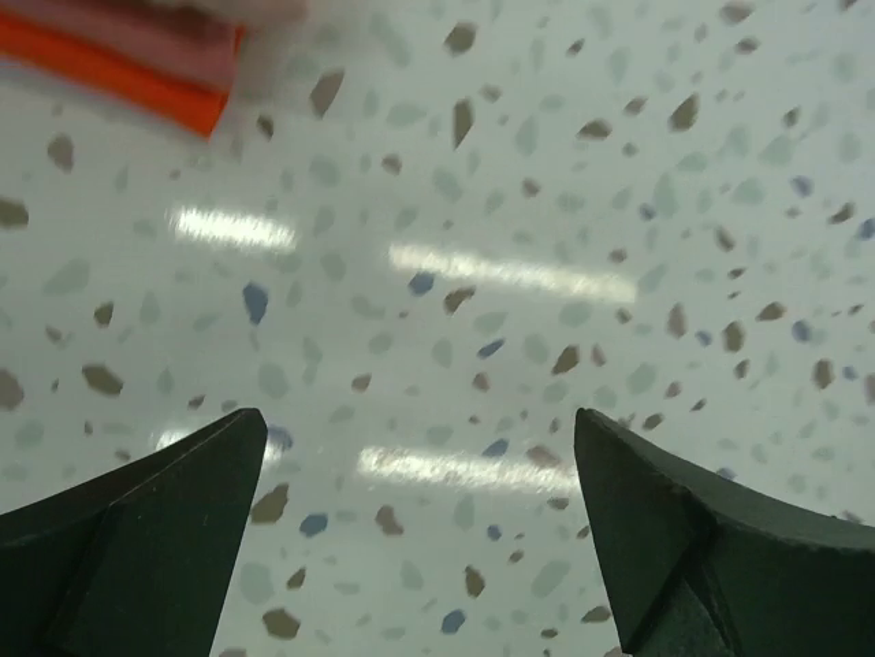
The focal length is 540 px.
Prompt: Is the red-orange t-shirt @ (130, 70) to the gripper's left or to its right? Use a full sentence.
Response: The red-orange t-shirt @ (130, 70) is positioned to the gripper's left.

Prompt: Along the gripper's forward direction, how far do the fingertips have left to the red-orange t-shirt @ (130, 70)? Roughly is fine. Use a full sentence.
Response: In the gripper's forward direction, the gap from the tips to the red-orange t-shirt @ (130, 70) measures 6 in.

